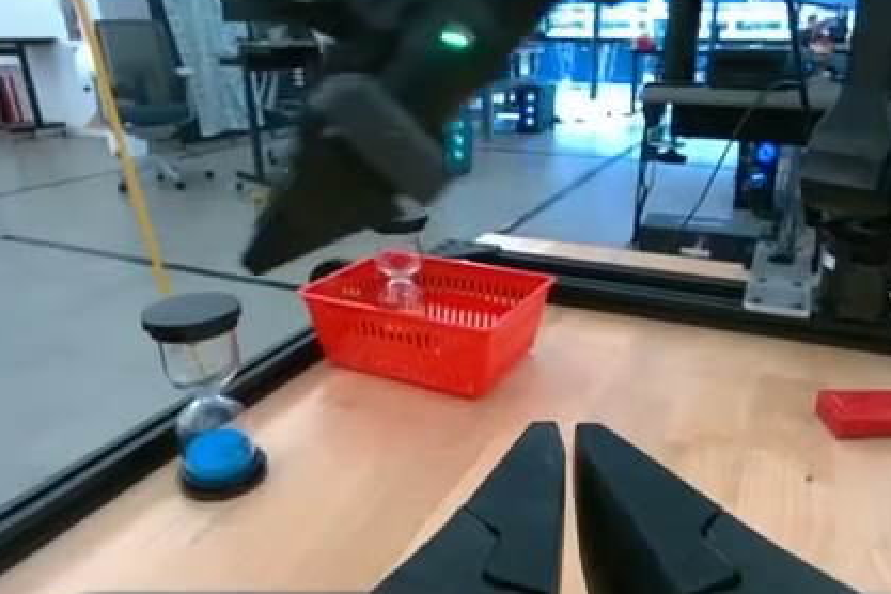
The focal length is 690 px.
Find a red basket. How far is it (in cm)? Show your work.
Location: (447, 347)
Opposite edges: (306, 302), (532, 340)
Apparent size = sqrt((532 - 306)**2 + (340 - 302)**2) = 229 px
Physical size ~ 15.8 cm
Depth = focal length * physical size / apparent size = 690 * 15.8 / 229 = 47.6 cm
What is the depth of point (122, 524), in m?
0.341
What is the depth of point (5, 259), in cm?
333.2
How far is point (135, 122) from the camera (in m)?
4.613
